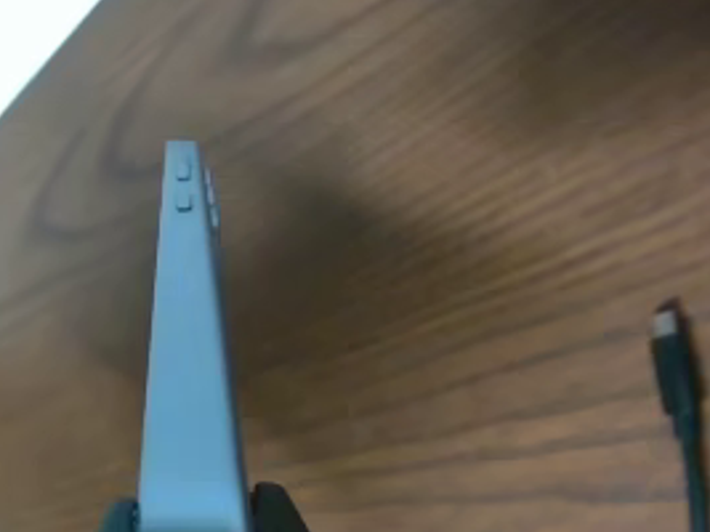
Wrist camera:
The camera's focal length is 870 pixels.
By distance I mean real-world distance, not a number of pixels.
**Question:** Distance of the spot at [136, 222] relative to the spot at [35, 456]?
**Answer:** About 0.164m.

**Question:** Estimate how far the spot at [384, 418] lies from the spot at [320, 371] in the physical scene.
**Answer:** About 0.037m.

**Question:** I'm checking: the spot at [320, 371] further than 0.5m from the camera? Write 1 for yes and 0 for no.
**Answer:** 0

